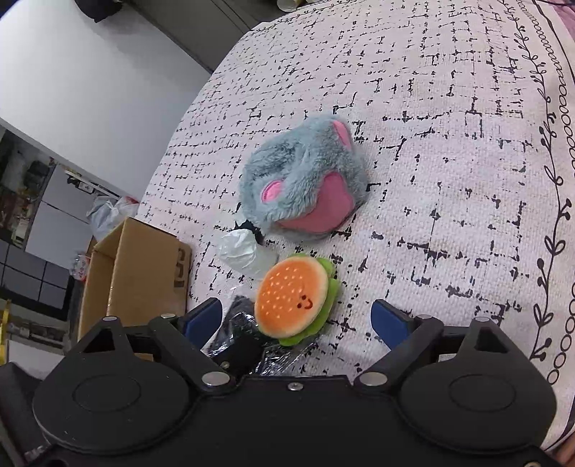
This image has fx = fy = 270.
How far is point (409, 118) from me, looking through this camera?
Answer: roughly 19.0 cm
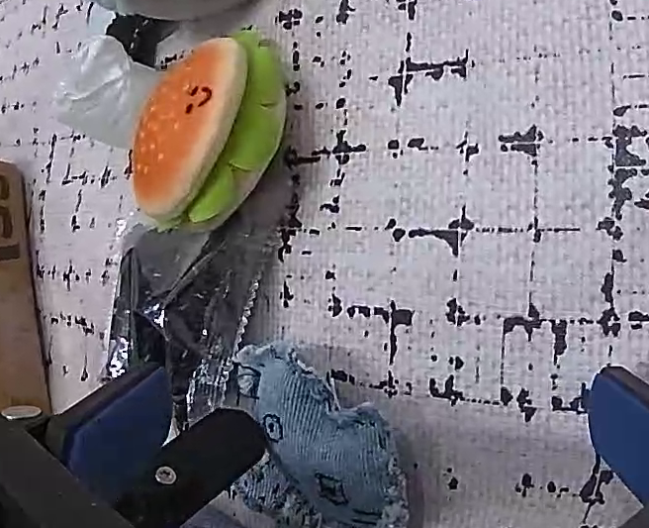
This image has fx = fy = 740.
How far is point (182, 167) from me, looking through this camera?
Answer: roughly 20.0 cm
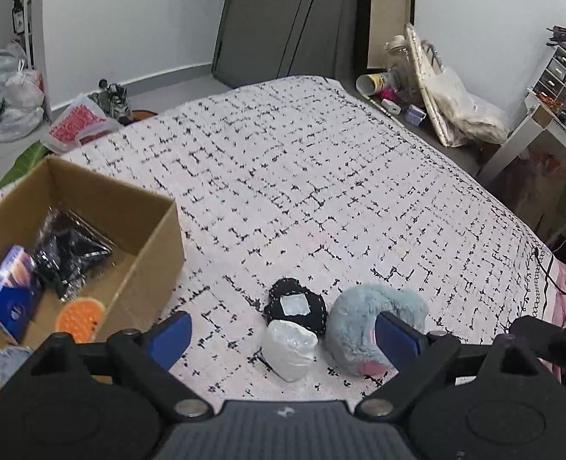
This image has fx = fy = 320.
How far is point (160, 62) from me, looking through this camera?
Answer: roughly 129.0 cm
